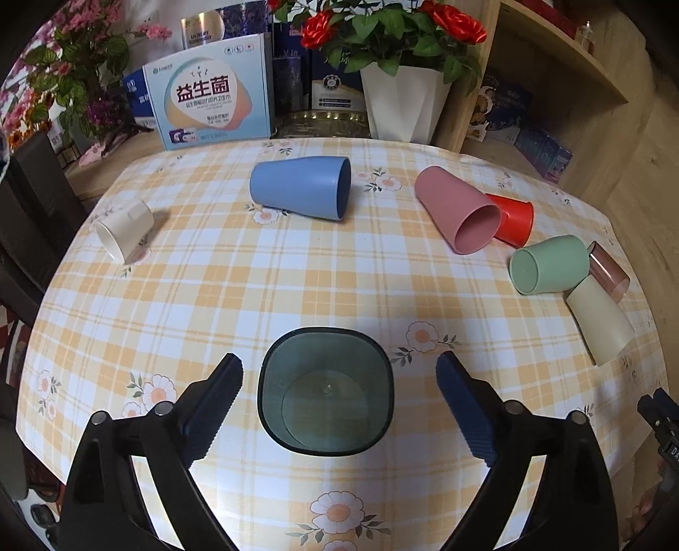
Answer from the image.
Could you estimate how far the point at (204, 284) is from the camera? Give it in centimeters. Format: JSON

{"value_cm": 23.9}

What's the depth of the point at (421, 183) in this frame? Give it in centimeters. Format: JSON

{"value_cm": 30.1}

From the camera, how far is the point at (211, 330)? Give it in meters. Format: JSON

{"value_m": 0.212}

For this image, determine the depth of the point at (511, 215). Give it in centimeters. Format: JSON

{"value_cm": 26.2}

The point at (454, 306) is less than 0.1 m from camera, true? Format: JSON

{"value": false}

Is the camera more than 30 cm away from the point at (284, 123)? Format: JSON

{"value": true}

